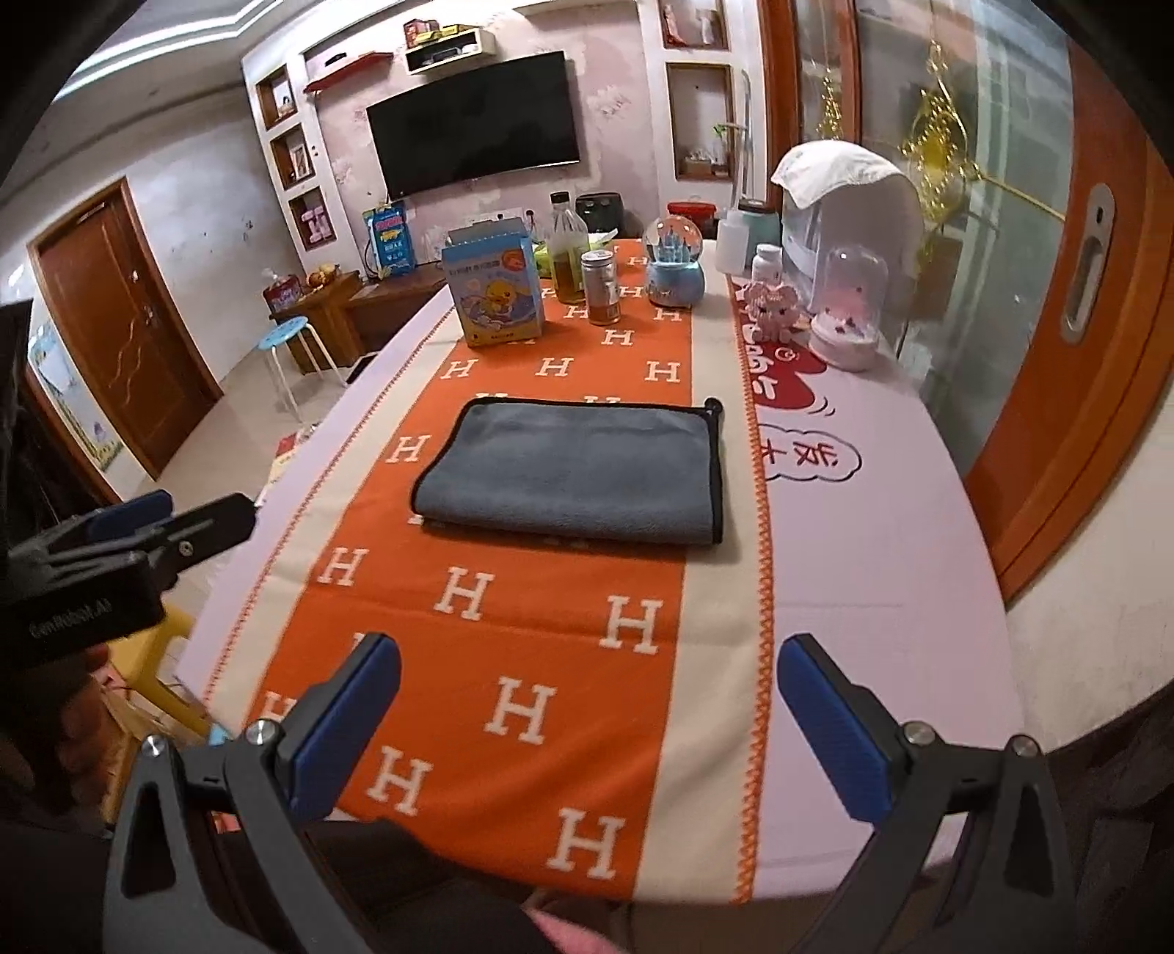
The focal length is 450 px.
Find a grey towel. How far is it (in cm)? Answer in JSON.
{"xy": [556, 468], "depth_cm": 45.4}
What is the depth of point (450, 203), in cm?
201.8
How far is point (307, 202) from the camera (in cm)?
192.3
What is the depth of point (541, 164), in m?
1.77
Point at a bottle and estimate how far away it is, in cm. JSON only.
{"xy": [569, 240], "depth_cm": 65.8}
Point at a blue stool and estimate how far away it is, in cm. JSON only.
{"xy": [291, 329], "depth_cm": 182.2}
